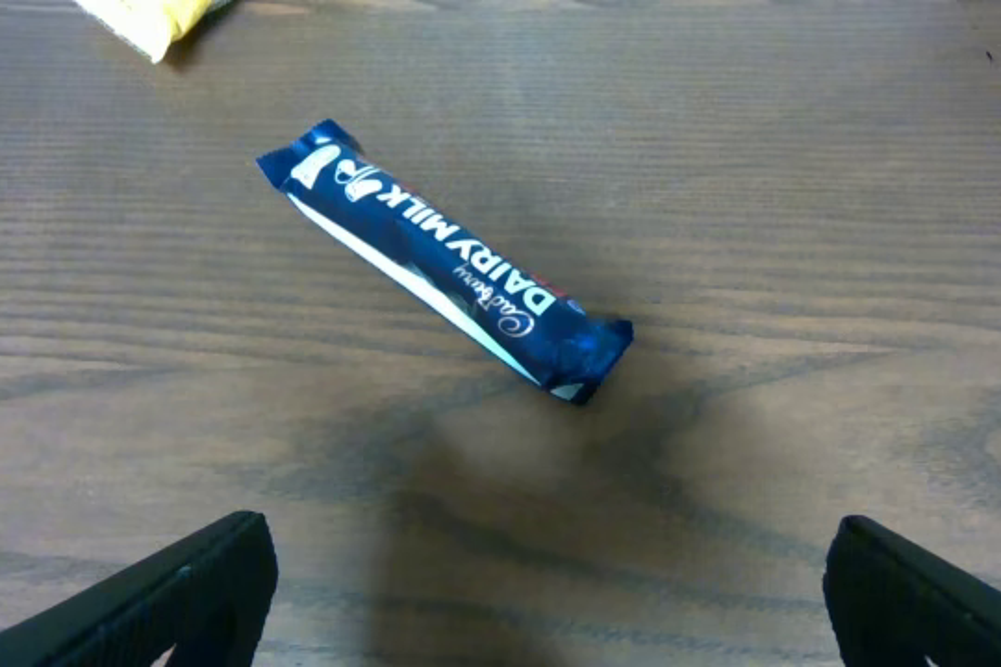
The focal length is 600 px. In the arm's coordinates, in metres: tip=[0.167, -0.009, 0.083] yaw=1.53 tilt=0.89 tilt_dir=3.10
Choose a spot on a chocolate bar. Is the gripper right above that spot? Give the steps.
Chocolate bar: pixel (560, 345)
Going straight down, the gripper lands at: (540, 579)
Offset right in the picture ≈ 0.005 m
Offset up in the picture ≈ 0.068 m
Picture right, in the arm's axes = (cos(yaw), sin(yaw)) = (cos(1.53), sin(1.53)) = (0.041, 0.999)
Picture up, in the arm's axes = (-sin(yaw), cos(yaw)) = (-0.999, 0.041)
Move = offset right × picture right + offset up × picture up = 0.005 × (0.041, 0.999) + 0.068 × (-0.999, 0.041) = (-0.068, 0.008) m
Goal = tip + move = (0.167, -0.009) + (-0.068, 0.008) = (0.099, -0.001) m
Distance to move = √((-0.068)² + 0.008²) = 0.068 m
Lined up (within 0.02 m)? 0.068 ≥ 0.02, so no
